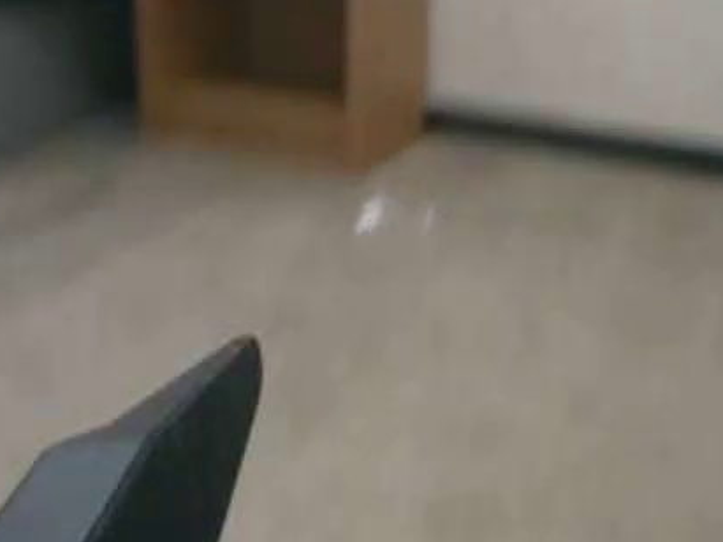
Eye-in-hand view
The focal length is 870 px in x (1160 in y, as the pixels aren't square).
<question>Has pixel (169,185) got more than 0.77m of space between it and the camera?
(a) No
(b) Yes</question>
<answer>(b) Yes</answer>
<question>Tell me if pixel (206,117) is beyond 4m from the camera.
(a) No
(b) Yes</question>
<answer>(a) No</answer>
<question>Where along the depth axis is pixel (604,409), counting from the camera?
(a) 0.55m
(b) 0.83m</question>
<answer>(b) 0.83m</answer>
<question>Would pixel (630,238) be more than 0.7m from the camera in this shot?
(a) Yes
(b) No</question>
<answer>(a) Yes</answer>
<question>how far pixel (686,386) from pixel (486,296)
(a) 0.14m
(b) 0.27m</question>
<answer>(b) 0.27m</answer>
